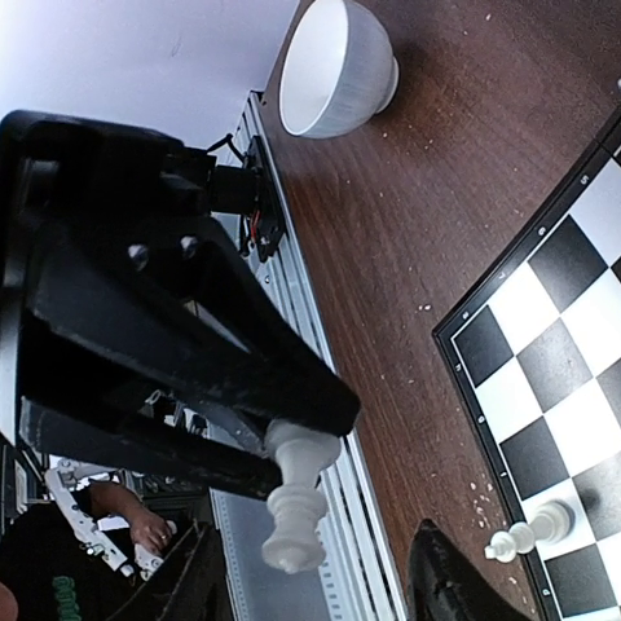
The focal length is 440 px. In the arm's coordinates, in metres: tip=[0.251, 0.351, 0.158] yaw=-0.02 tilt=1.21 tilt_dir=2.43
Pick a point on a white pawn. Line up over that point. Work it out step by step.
White pawn: pixel (551, 524)
Where the gripper would land: (591, 466)
Error right in the picture: about -0.016 m
Error up in the picture: about -0.024 m
Picture right, in the arm's axes = (cos(yaw), sin(yaw)) = (cos(-0.02), sin(-0.02)) = (1.000, -0.020)
Picture up, in the arm's axes = (-sin(yaw), cos(yaw)) = (0.020, 1.000)
Move = error right * picture right + error up * picture up = -0.016 * (1.000, -0.020) + (-0.024) * (0.020, 1.000) = (-0.016, -0.024) m
Target = tip + move = (0.251, 0.351) + (-0.016, -0.024) = (0.235, 0.327) m
Length of the move = sqrt((-0.016)^2 + (-0.024)^2) = 0.029 m
Lined up already (within 0.02 m)? 0.029 >= 0.02, so no
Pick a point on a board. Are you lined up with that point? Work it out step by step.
Board: pixel (577, 349)
Where the gripper would land: (591, 466)
Error right in the picture: about -0.003 m
Error up in the picture: about 0.049 m
Picture right, in the arm's axes = (cos(yaw), sin(yaw)) = (cos(-0.02), sin(-0.02)) = (1.000, -0.020)
Picture up, in the arm's axes = (-sin(yaw), cos(yaw)) = (0.020, 1.000)
Move = error right * picture right + error up * picture up = -0.003 * (1.000, -0.020) + 0.049 * (0.020, 1.000) = (-0.002, 0.049) m
Target = tip + move = (0.251, 0.351) + (-0.002, 0.049) = (0.249, 0.400) m
Length of the move = sqrt((-0.002)^2 + 0.049^2) = 0.049 m
Lined up (within 0.02 m)? 0.049 >= 0.02, so no
